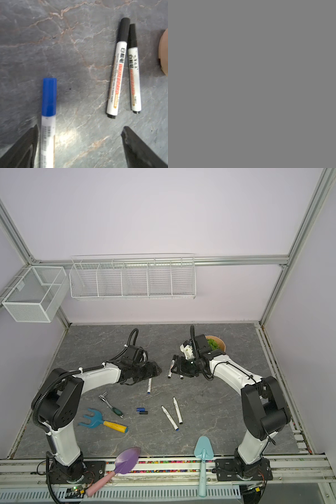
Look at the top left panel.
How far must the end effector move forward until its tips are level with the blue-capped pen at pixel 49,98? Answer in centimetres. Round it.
2 cm
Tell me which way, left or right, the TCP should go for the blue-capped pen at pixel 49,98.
left
